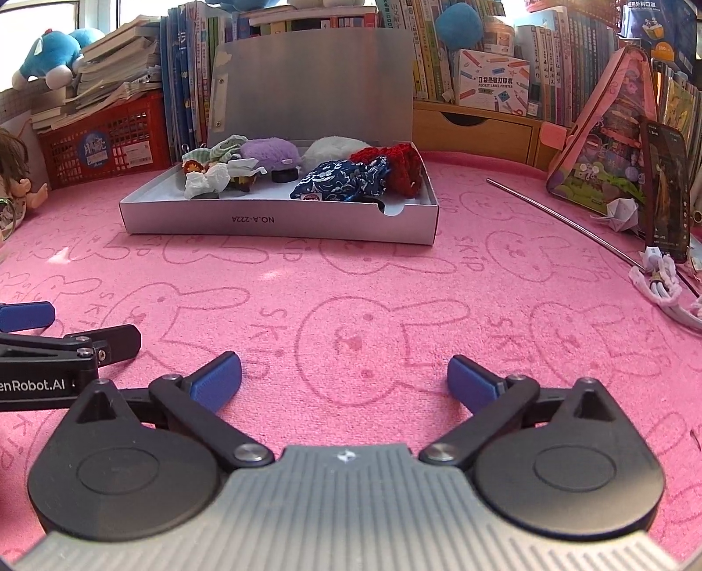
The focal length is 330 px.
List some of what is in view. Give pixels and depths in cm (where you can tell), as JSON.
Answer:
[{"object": "cable", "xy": [657, 281]}, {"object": "box", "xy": [281, 223], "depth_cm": 25.6}, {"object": "phone", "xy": [664, 189]}, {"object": "metal rod", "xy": [565, 219], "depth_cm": 30.7}, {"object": "pink case", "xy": [614, 132]}]

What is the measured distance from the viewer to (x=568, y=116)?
418 mm

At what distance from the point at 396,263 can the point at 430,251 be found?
34 mm

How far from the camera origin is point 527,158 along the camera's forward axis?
1.473 ft

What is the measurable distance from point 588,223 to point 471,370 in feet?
1.090

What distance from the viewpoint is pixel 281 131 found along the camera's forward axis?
1.470 ft

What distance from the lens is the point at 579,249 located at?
26.3 centimetres

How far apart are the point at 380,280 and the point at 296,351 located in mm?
80

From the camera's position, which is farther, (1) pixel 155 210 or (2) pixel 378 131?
(2) pixel 378 131

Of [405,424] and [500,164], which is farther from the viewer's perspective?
[500,164]

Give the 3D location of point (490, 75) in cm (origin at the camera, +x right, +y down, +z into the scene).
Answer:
(21.9, -31.5, 39.5)

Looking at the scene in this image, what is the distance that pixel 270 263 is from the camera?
0.234 m

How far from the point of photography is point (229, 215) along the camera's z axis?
0.837 ft

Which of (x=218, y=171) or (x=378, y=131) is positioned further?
(x=378, y=131)

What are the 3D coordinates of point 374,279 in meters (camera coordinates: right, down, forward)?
(0.018, -0.001, 0.221)

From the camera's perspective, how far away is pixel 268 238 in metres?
0.264

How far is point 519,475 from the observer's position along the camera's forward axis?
0.145ft

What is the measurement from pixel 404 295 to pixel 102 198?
0.476 m
